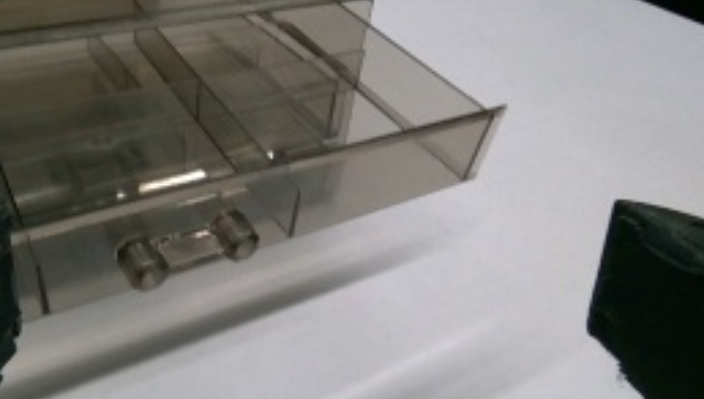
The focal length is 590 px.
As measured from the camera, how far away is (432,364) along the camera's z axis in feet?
0.761

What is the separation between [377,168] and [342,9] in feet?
0.286

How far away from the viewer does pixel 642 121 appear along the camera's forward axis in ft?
1.437

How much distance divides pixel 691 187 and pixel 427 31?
230mm

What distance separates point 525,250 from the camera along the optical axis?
0.299 m

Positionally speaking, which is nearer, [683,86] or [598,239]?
[598,239]

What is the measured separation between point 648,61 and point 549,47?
83 mm

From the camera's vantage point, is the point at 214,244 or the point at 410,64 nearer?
the point at 214,244

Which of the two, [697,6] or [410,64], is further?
[697,6]

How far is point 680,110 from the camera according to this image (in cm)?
46.2

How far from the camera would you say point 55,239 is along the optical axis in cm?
12.4

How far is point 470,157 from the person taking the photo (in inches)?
8.17

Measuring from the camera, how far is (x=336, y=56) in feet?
0.771

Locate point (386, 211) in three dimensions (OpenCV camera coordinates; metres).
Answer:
(0.016, 0.006, 0.303)

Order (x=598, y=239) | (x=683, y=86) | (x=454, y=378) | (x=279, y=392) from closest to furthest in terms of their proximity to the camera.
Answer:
1. (x=279, y=392)
2. (x=454, y=378)
3. (x=598, y=239)
4. (x=683, y=86)

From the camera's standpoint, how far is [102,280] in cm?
13.9

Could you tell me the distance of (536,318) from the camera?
0.863 ft

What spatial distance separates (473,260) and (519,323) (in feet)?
0.124

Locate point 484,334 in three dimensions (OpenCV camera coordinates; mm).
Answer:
(53, 55, 249)

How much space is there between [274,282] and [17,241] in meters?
0.141

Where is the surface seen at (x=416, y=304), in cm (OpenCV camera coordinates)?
(2.6, 4.4, 25.5)

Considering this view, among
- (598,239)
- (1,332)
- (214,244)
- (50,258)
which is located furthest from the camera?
(598,239)

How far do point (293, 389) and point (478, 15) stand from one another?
0.440 m
